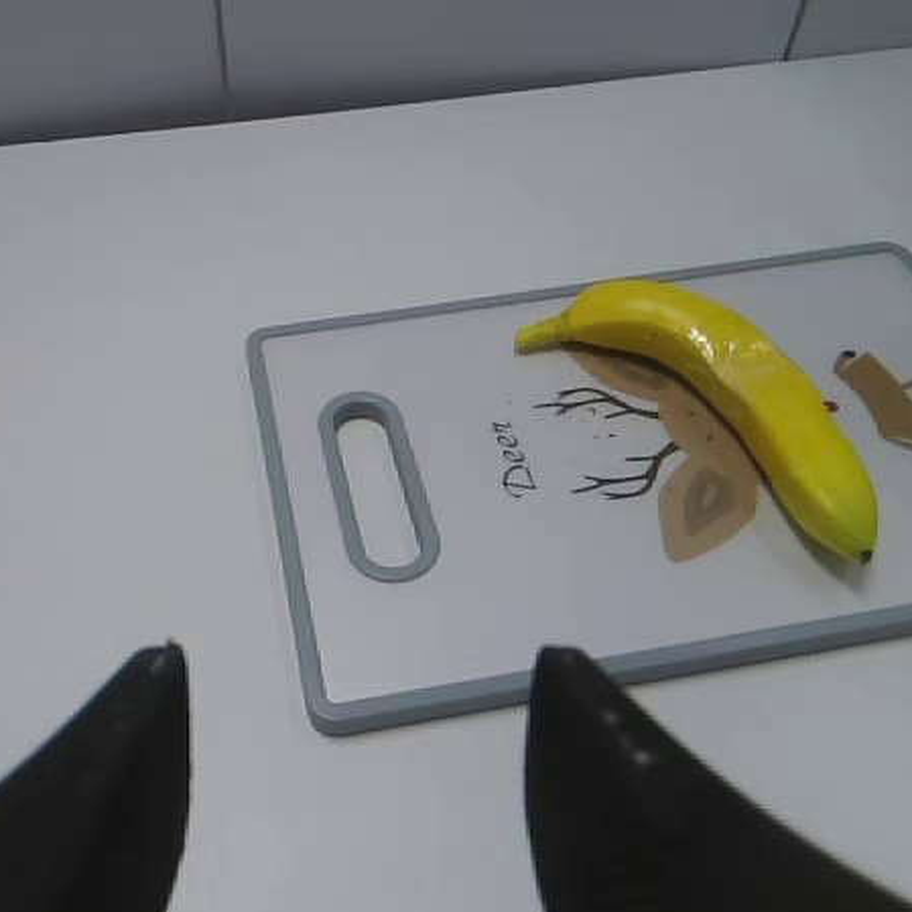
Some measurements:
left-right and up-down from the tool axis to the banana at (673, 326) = 0.152 m right and 0.033 m down
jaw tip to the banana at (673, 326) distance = 0.391 m
